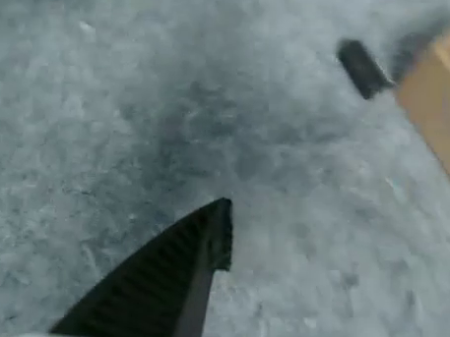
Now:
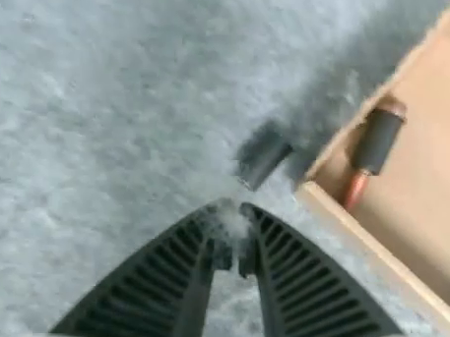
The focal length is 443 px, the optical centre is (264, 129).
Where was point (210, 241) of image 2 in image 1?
on the gripper
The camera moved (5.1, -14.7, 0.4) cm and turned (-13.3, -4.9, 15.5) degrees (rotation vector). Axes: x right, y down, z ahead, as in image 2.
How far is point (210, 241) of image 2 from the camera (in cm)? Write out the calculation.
Same point in image 1: it moves with the camera, so can't triangulate
Depth by eye ≈ 10.7 cm
